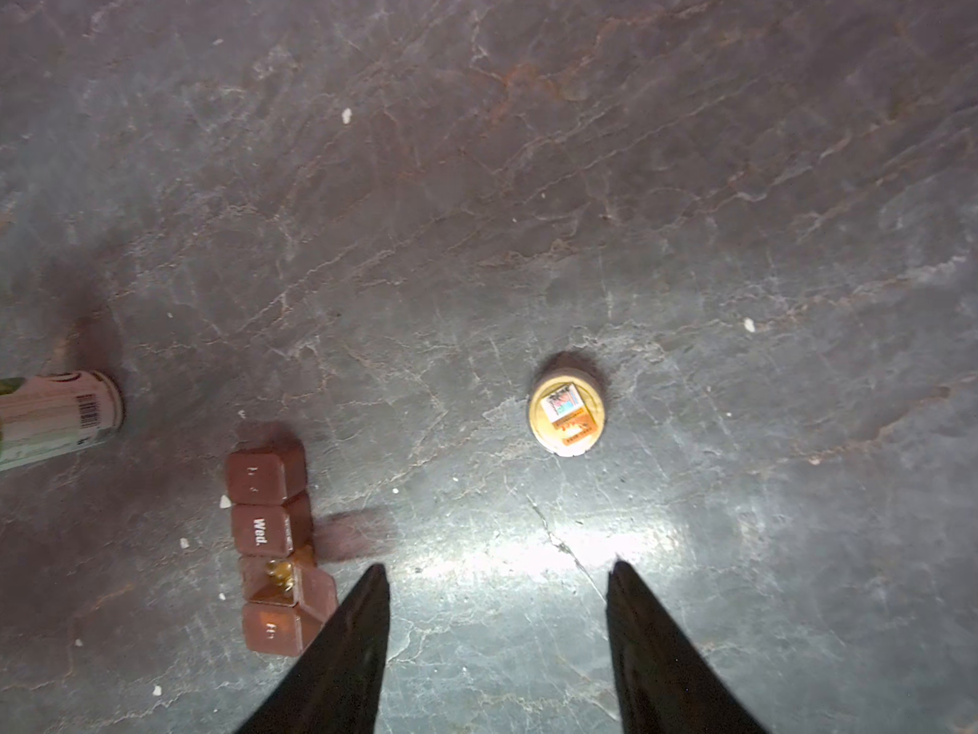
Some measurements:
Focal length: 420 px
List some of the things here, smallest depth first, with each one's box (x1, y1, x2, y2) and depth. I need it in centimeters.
- small round jar: [528, 367, 605, 457]; 20.3 cm
- brown pill organizer: [225, 446, 338, 656]; 24.6 cm

